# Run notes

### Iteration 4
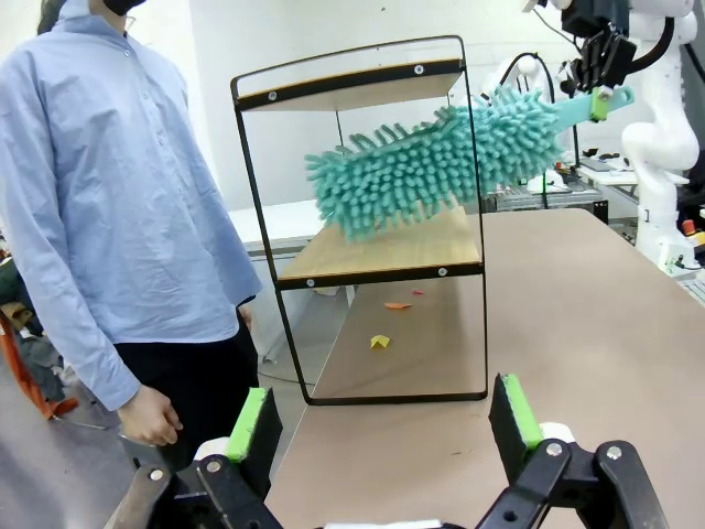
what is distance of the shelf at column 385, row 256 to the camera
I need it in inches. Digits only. 15.7

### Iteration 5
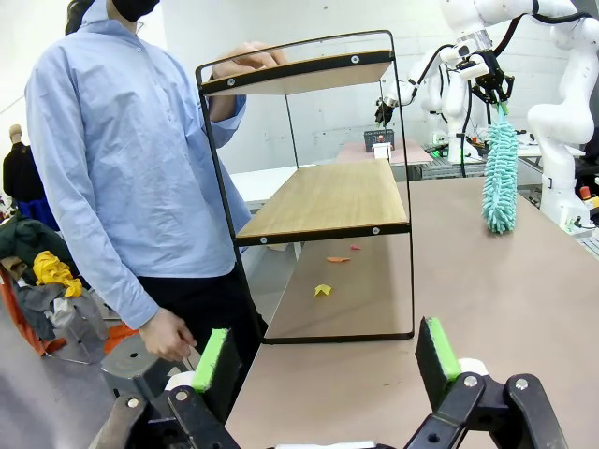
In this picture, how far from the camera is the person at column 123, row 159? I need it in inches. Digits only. 19.3
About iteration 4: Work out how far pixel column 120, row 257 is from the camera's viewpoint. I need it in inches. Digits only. 19.5
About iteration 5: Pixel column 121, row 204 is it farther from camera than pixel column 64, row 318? nope

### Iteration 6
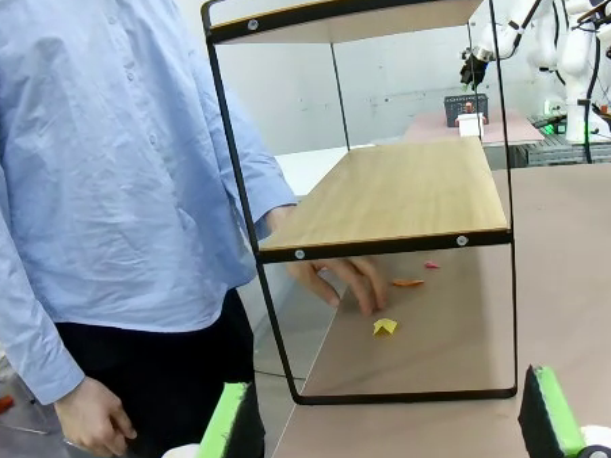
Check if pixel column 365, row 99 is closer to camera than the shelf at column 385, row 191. nope
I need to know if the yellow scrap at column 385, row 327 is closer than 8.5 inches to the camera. nope
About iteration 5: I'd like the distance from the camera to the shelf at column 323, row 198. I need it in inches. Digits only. 18.8
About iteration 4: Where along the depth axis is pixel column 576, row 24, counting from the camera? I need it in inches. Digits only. 13.6

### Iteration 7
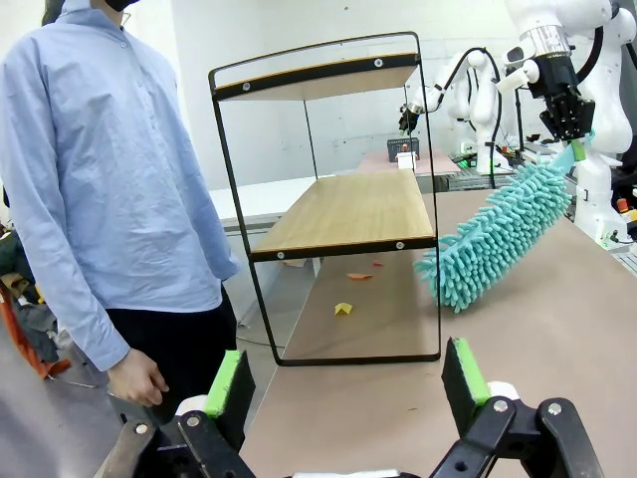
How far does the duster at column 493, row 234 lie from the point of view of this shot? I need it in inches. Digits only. 17.5
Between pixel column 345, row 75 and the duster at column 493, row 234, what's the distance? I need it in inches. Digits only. 11.2
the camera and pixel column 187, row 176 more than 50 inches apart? nope
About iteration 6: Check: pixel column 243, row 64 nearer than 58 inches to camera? nope
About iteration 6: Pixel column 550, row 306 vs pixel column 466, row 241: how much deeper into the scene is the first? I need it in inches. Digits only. 6.1
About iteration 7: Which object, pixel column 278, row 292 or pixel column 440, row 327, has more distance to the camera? pixel column 278, row 292
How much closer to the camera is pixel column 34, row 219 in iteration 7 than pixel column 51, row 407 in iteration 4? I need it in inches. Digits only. 48.4
